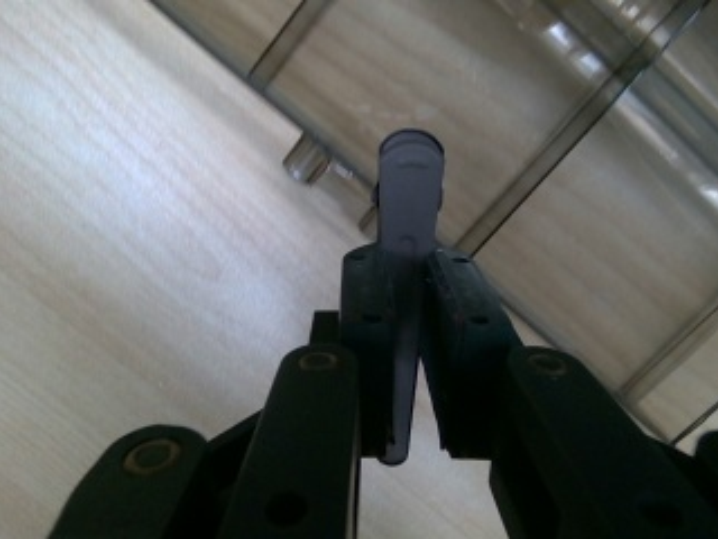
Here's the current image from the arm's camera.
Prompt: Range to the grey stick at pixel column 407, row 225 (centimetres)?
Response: 9.0

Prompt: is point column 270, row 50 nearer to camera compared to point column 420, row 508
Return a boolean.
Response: True

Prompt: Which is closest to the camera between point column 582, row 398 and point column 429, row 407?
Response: point column 582, row 398

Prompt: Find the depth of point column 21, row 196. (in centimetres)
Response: 14.4

